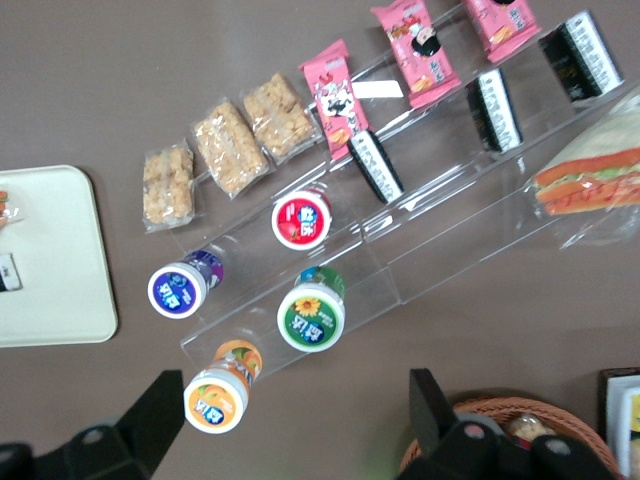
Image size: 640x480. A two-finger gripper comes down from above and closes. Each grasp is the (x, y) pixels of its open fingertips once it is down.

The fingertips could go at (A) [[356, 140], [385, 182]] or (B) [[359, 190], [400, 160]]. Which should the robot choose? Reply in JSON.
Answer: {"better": "B", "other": "too_narrow"}

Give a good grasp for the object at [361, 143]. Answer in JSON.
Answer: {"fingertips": [[353, 180], [396, 153]]}

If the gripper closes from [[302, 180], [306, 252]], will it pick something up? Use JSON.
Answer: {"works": false, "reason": "blocked"}

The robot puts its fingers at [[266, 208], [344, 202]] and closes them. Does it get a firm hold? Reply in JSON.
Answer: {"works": true}

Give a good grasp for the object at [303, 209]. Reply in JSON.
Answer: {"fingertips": [[268, 214], [343, 222]]}

